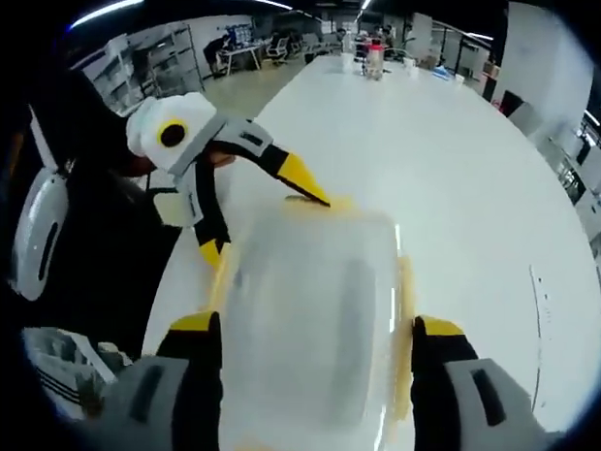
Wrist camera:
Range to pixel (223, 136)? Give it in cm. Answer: About 17.2 centimetres.
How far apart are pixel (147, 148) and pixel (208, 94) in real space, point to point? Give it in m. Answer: About 4.412 metres.
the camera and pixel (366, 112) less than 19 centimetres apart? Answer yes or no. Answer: No.
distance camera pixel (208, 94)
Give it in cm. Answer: About 323.6 centimetres.
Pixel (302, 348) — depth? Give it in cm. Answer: About 17.2 centimetres.
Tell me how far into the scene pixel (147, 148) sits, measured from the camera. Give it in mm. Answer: About 128 millimetres.
